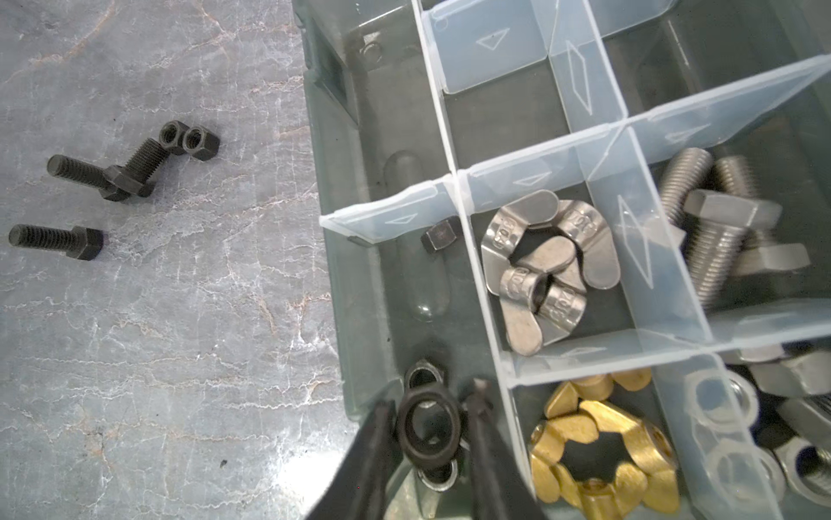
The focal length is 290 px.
<question>Tell me which is closer to the gripper: the hex nut seen at (171, 134) or the smoky grey plastic organizer box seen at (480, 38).</question>
<answer>the smoky grey plastic organizer box</answer>
